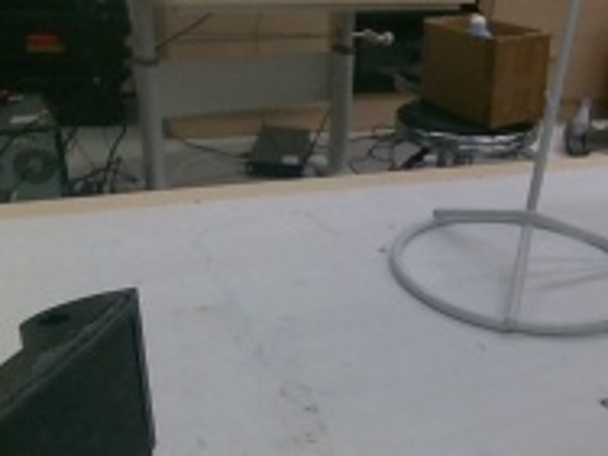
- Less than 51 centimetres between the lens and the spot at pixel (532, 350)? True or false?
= True.
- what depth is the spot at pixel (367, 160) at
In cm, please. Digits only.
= 248.9
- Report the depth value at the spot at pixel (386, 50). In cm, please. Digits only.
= 258.1
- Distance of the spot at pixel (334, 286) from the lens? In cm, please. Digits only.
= 34.9
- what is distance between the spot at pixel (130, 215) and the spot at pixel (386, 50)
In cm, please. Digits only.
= 228.3
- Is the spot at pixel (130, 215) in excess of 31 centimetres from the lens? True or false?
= True.
